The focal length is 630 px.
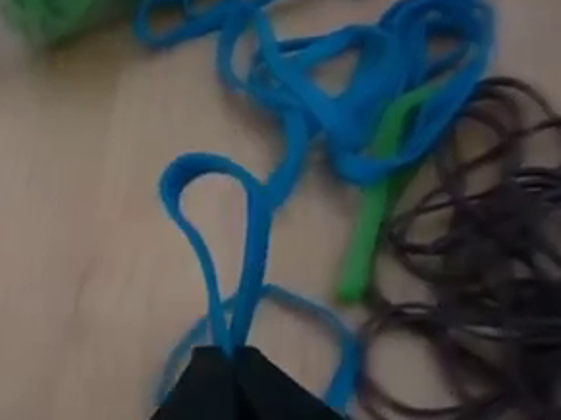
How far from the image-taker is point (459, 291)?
187mm

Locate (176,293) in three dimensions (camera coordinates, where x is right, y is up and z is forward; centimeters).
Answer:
(-3.1, -2.5, 18.3)

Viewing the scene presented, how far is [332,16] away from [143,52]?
6.8 centimetres

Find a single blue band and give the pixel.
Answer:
(216, 230)

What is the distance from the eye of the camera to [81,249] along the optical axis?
0.19 m

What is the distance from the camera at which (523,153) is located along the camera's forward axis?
212mm

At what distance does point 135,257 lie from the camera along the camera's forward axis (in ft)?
0.61

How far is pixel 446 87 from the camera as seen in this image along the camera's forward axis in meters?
0.21

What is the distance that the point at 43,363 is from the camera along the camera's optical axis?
170mm

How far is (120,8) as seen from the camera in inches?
8.47

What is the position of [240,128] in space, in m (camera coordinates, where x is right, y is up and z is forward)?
(-0.014, 0.027, 0.209)

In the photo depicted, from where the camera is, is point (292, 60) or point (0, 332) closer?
point (0, 332)

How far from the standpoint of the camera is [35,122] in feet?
0.67

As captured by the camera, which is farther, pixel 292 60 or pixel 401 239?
pixel 292 60

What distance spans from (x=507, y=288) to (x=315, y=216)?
2.29 inches

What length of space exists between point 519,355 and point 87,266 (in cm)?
12.6

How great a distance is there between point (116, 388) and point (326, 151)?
0.10 metres
